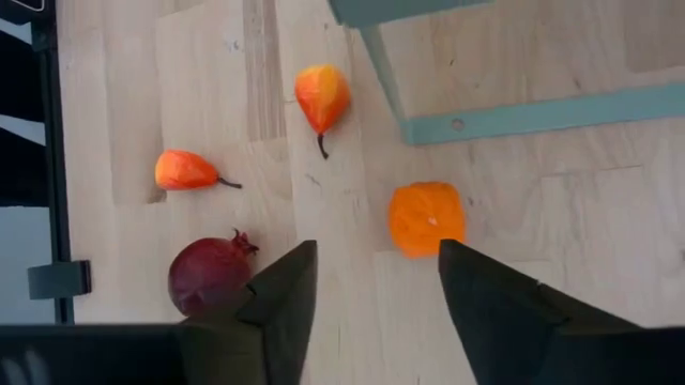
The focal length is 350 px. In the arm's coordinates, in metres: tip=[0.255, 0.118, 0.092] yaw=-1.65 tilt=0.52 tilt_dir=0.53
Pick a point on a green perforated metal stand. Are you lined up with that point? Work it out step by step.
Green perforated metal stand: pixel (655, 102)
Where the gripper would land: (406, 239)
Error right in the picture ≈ 0.118 m
Error up in the picture ≈ 0.068 m
Picture right, in the arm's axes = (cos(yaw), sin(yaw)) = (cos(-1.65), sin(-1.65)) = (-0.079, -0.997)
Picture up, in the arm's axes = (-sin(yaw), cos(yaw)) = (0.997, -0.079)
Move = error right × picture right + error up × picture up = 0.118 × (-0.079, -0.997) + 0.068 × (0.997, -0.079) = (0.058, -0.123) m
Goal = tip + move = (0.255, 0.118) + (0.058, -0.123) = (0.313, -0.005) m
Length of the move = √(0.058² + (-0.123)²) = 0.136 m
Lined up (within 0.02 m)? 0.136 ≥ 0.02, so no
